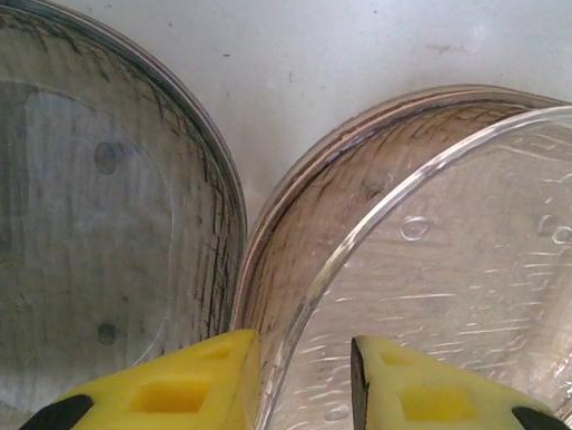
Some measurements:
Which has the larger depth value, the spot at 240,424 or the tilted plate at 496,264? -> That's the tilted plate at 496,264.
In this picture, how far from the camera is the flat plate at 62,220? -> It's about 0.137 m away.
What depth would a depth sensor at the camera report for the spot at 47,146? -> 0.127 m.
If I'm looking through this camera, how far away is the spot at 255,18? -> Looks like 0.119 m.
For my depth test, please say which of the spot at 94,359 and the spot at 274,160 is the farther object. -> the spot at 94,359
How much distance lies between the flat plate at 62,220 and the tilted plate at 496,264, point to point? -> It's about 0.141 m.
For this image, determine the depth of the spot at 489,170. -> Close to 0.126 m.
